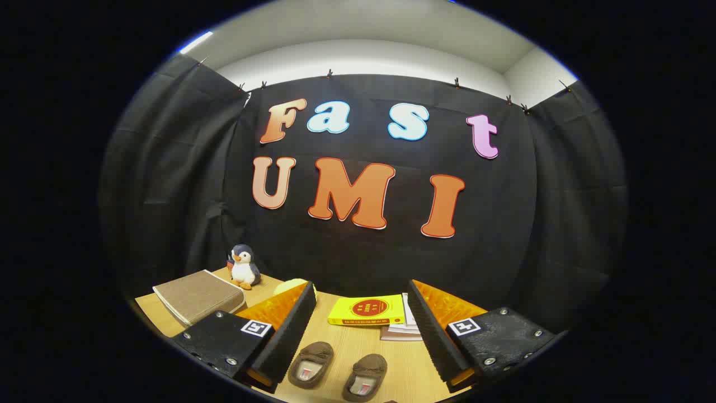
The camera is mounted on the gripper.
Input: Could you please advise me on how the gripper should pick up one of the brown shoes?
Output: Grip it gently by its sides so the soft shoe isn't squashed, then lift it slowly.
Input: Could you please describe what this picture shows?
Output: A fisheye view shows a two-jawed gripper over a wooden table with a pair of brown shoes, a yellow book, a toy penguin and other items, in front of a black cloth backdrop with colourful letters spelling "Fast UMI".
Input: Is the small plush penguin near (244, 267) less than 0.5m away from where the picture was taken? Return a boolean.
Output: False
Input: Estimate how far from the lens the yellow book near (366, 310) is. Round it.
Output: Approximately 0.57m
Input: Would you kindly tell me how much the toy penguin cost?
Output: Sorry, the photo can't show its price.
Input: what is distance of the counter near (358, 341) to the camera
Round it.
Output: Approximately 0.45m
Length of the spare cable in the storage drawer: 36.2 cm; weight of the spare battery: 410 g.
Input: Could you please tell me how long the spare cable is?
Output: It is 36.2 cm long.
